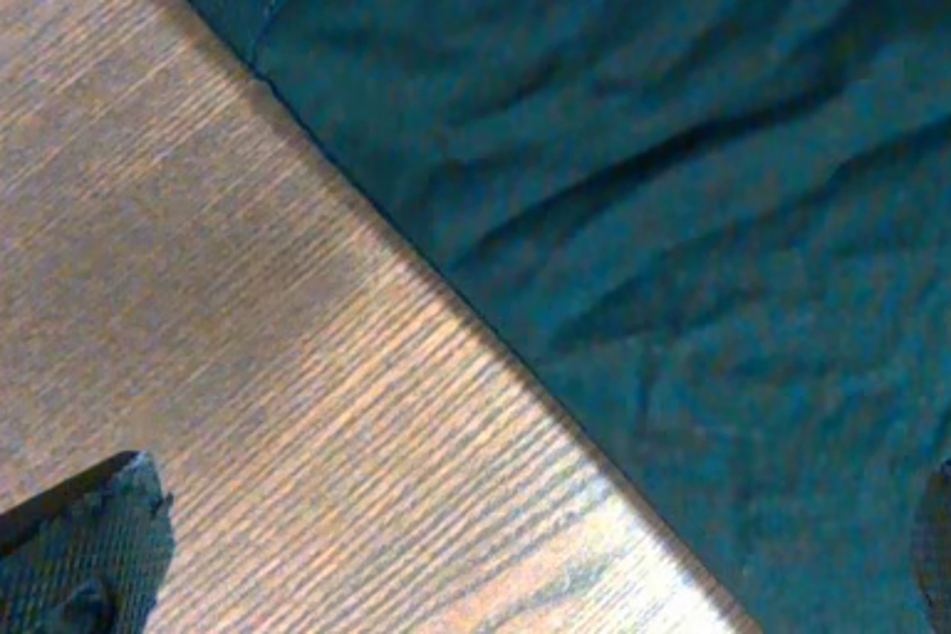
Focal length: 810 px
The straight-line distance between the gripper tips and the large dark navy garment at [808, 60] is 149 mm.
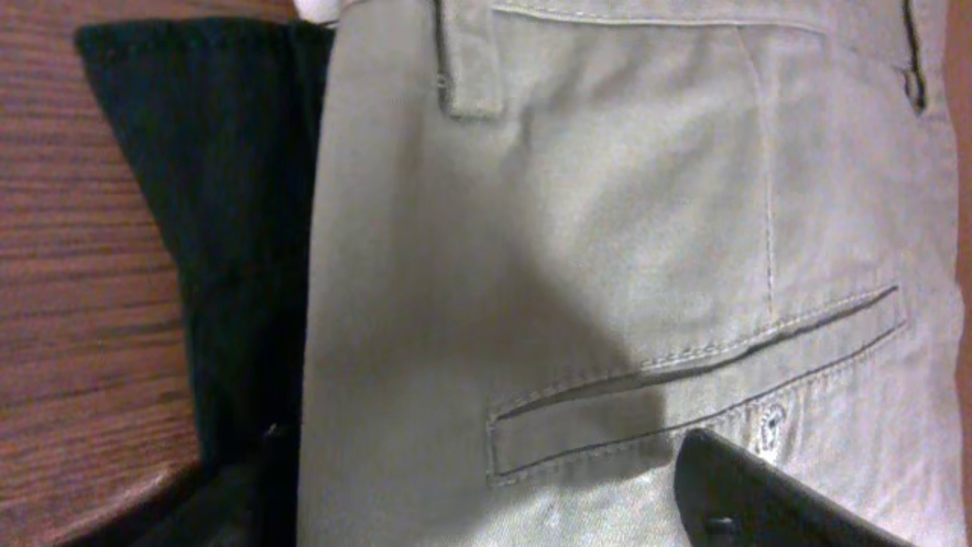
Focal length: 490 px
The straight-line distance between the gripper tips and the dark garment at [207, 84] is 82 mm.
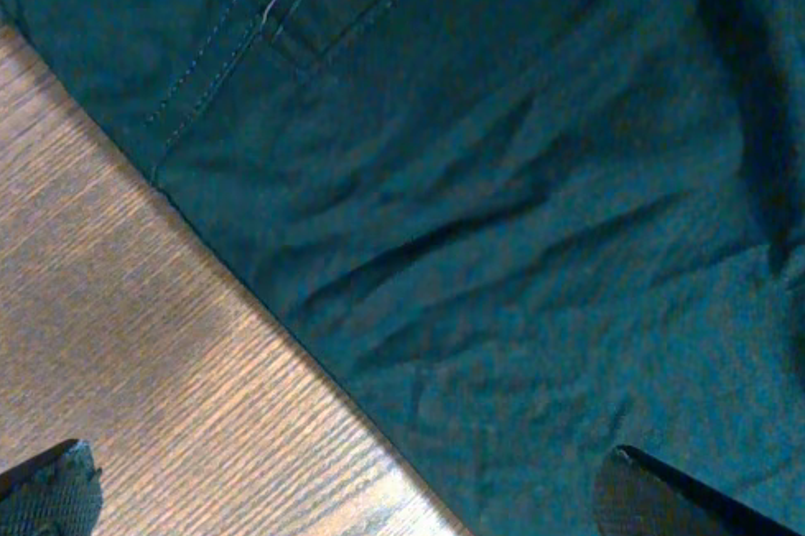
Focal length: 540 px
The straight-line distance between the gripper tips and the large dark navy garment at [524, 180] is 149 mm.
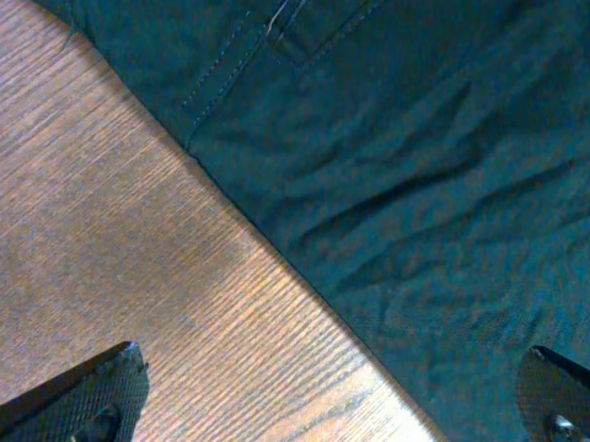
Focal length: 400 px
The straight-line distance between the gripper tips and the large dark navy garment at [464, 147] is 149 mm.
